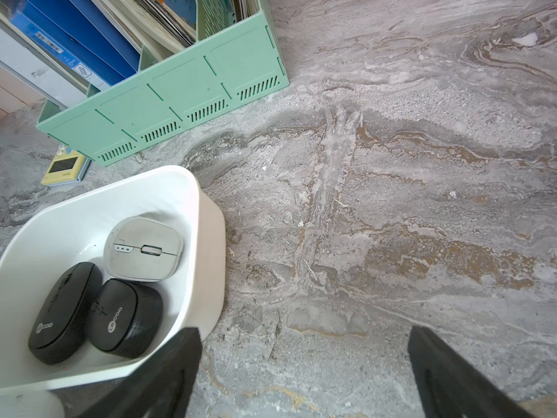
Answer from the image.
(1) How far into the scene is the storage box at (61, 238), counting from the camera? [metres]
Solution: It's about 0.286 metres away.
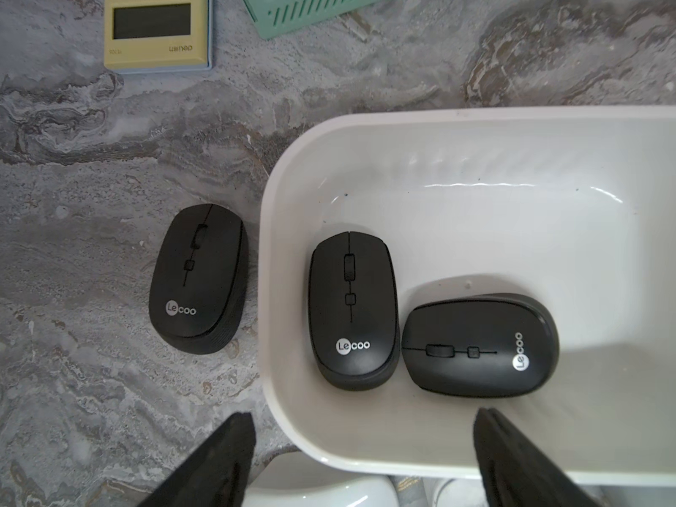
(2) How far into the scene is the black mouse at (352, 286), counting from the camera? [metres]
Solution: It's about 0.176 metres away.
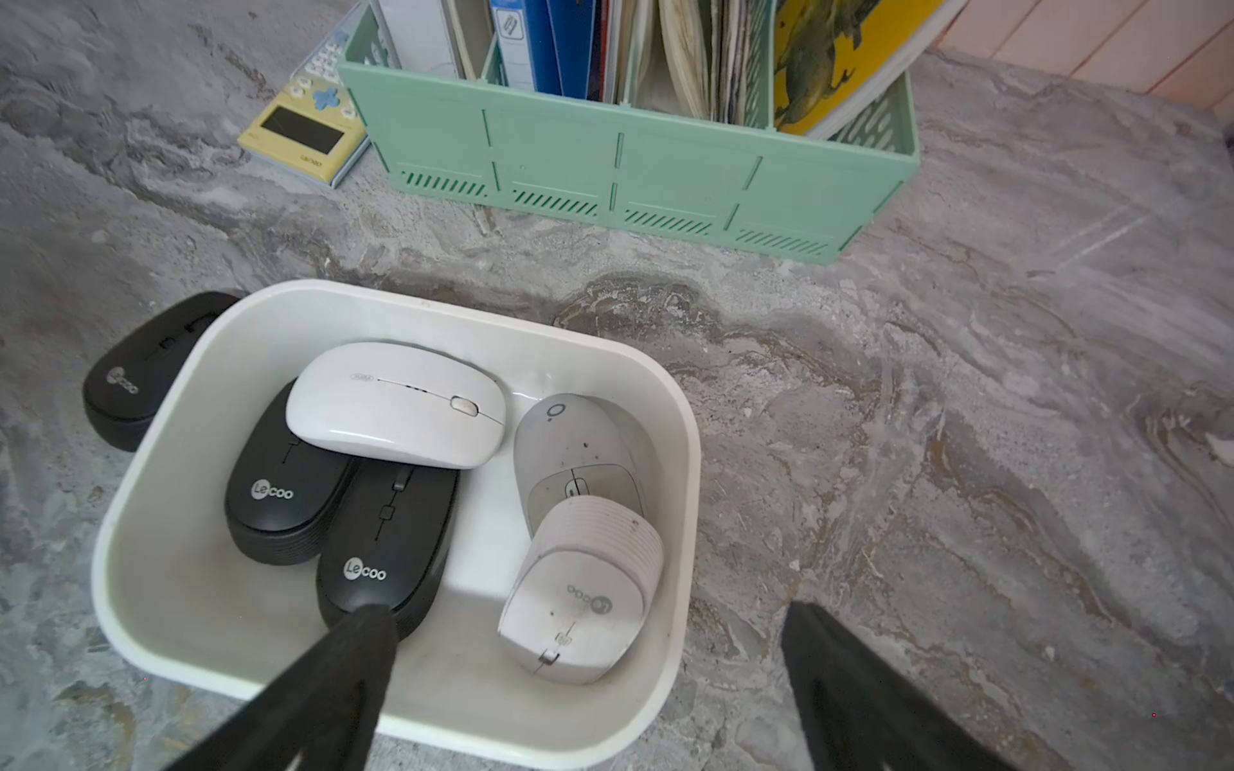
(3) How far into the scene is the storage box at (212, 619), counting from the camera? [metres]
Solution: It's about 0.193 metres away.
